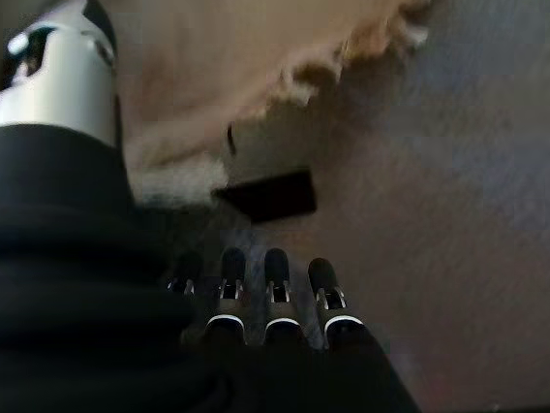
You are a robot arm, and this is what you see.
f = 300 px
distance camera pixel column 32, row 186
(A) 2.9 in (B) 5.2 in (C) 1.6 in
(C) 1.6 in

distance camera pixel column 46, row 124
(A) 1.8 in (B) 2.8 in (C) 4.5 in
(A) 1.8 in

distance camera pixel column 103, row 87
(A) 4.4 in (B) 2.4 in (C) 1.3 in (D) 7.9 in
(B) 2.4 in

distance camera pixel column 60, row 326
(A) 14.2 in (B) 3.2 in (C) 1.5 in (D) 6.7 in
(C) 1.5 in

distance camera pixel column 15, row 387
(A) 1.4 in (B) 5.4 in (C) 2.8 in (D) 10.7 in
(A) 1.4 in

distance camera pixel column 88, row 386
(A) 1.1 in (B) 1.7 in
(B) 1.7 in

